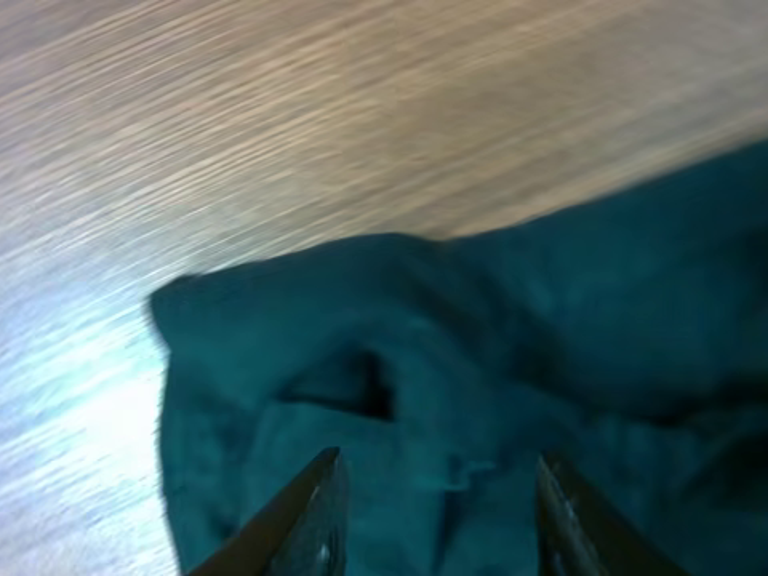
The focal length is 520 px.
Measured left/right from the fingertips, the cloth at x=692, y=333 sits 9 cm to the right.
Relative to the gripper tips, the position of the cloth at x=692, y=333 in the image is higher.
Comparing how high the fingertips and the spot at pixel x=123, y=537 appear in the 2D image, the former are higher.
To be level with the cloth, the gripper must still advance 9 cm.
